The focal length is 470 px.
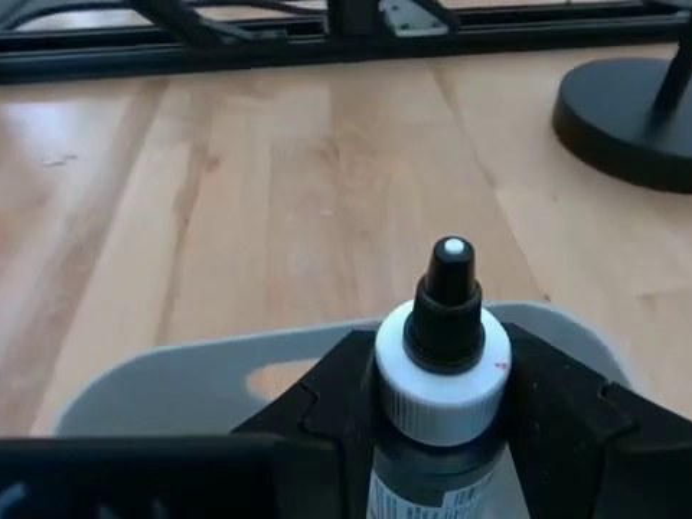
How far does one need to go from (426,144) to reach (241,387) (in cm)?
24.5

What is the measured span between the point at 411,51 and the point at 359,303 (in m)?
0.298

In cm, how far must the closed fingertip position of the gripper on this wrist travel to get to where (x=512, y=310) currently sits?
2.8

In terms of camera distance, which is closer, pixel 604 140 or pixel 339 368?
pixel 339 368

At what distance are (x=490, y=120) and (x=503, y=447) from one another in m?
0.308

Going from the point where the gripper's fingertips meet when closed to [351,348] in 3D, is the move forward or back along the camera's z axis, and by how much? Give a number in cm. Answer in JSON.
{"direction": "back", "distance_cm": 1.7}

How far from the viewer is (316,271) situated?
9.89 inches

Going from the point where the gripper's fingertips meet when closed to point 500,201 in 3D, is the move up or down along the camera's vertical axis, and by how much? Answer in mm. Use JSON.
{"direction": "up", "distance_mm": 55}

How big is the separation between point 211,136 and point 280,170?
0.073 m

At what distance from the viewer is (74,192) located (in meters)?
0.315

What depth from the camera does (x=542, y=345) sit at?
0.292ft

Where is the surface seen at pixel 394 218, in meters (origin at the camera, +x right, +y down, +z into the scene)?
(0.029, -0.024, 0.277)

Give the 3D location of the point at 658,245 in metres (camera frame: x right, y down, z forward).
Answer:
(0.176, -0.008, 0.246)

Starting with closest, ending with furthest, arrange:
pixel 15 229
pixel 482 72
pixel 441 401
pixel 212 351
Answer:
pixel 441 401
pixel 212 351
pixel 15 229
pixel 482 72

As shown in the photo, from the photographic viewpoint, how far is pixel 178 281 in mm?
253

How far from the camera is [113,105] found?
0.396 m

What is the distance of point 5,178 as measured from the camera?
331 mm

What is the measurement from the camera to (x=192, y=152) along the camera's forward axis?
1.121 feet

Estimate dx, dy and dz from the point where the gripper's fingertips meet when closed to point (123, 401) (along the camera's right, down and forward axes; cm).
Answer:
(-7.7, 1.7, 1.5)

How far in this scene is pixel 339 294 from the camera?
23.9cm

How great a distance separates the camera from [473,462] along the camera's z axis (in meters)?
0.088

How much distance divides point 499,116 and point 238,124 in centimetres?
20.1

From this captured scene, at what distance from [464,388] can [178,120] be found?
0.354 meters

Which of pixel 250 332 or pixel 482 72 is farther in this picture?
pixel 482 72

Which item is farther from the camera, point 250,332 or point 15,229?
point 15,229

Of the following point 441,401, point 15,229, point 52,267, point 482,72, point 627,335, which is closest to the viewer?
point 441,401

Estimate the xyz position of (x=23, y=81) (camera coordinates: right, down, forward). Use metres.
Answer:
(-0.276, -0.154, 0.429)
